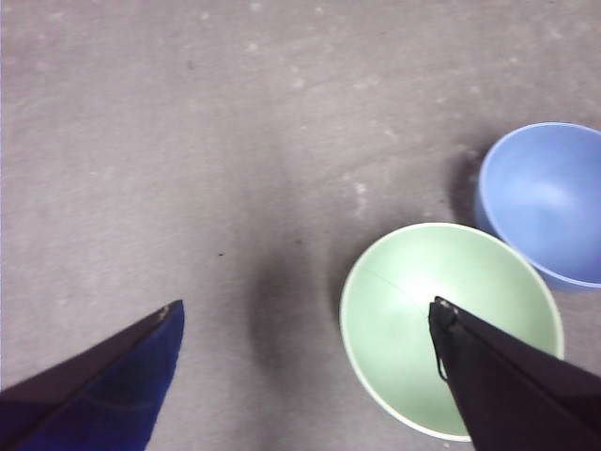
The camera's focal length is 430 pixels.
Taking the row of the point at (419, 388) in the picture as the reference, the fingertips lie above it.
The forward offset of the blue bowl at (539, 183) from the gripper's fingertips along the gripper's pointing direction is 29 cm.
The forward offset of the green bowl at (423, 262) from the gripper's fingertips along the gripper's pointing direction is 21 cm.
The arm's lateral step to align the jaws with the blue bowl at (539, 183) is 22 cm right.
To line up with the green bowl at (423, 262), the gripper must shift right.
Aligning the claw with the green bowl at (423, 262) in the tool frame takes 10 cm right and 8 cm down.
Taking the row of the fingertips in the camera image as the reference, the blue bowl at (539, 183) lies above it.
